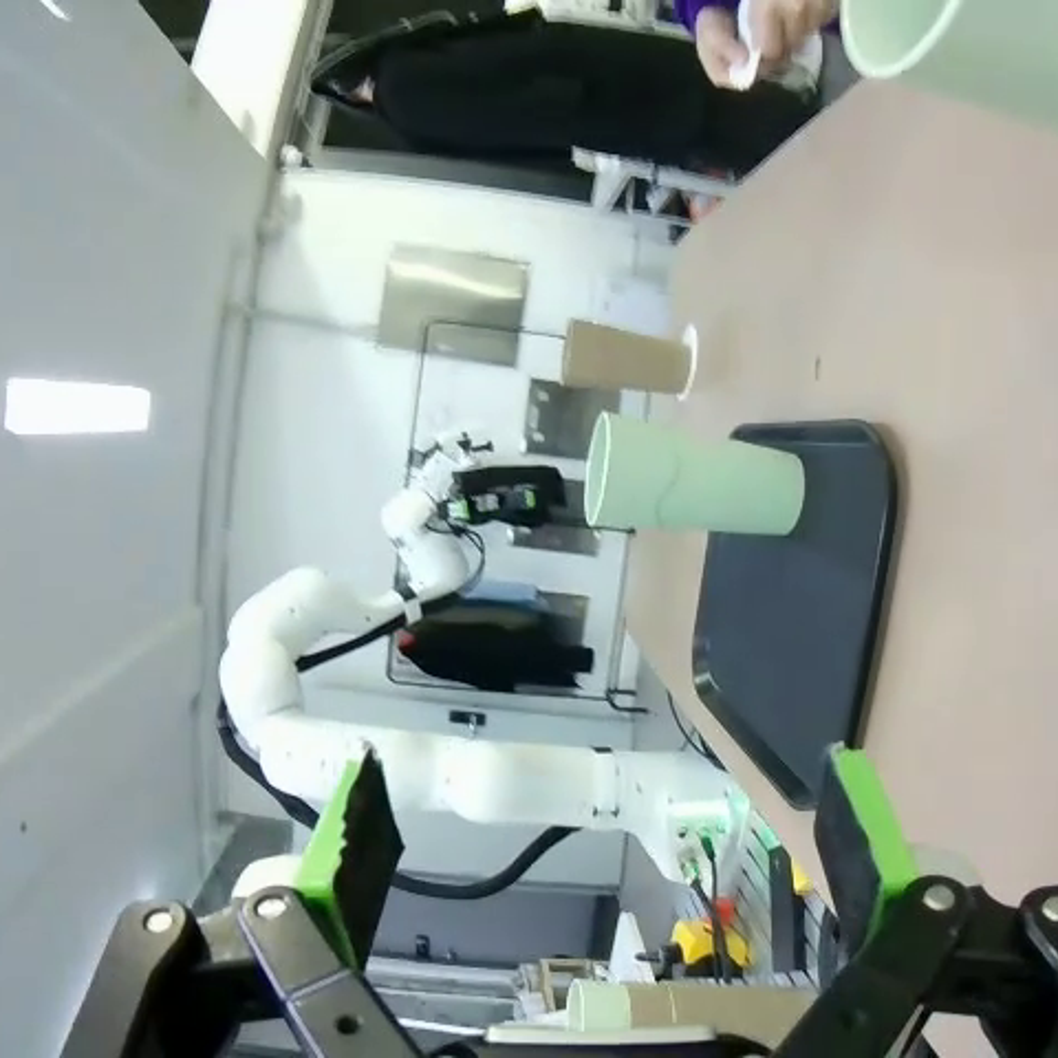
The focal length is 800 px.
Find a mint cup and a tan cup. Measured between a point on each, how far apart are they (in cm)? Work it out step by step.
Mint cup: pixel (655, 474), depth ~ 56.6 cm
Tan cup: pixel (607, 358), depth ~ 95.4 cm
Gap in the image plane ~ 18.2 cm
Depth gap = 95.4 - 56.6 = 38.8 cm
Total distance = sqrt(gap in the image plane**2 + depth gap**2) = sqrt(18.2**2 + 38.8**2) = 42.9 cm
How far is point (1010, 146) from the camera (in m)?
0.34
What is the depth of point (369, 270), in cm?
409.2
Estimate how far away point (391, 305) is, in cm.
413.1
